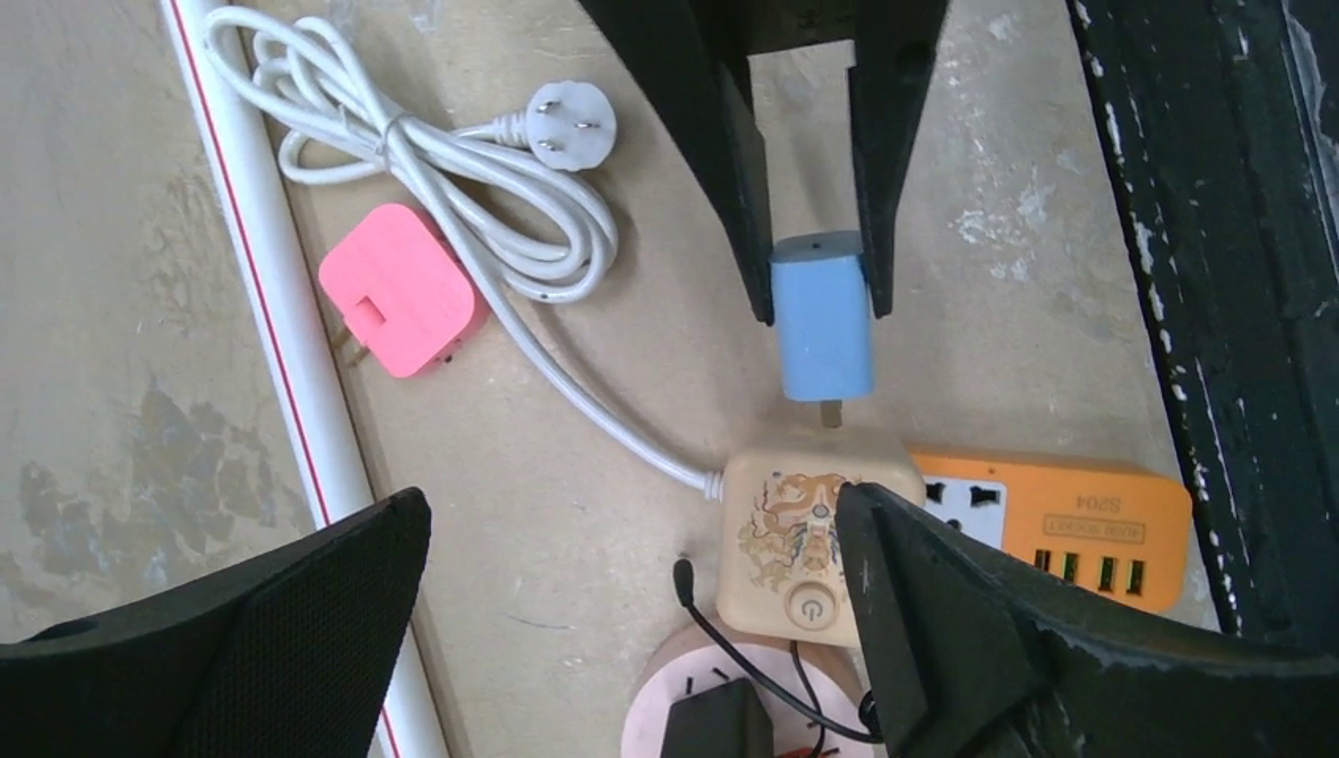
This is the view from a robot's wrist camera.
Operator: Ignore everything else; how wide is the pink adapter at [397, 285]?
[A] 214 mm
[B] 120 mm
[C] 67 mm
[D] 38 mm
Robot: [C]
Operator: Looking at this photo, what's the depth of the orange power strip at [1085, 517]?
[A] 236 mm
[B] 508 mm
[C] 1093 mm
[D] 2350 mm
Robot: [A]
Operator: distance the orange power strip at [1085, 517] and the pink adapter at [397, 285]
[A] 168 mm
[B] 100 mm
[C] 281 mm
Robot: [C]
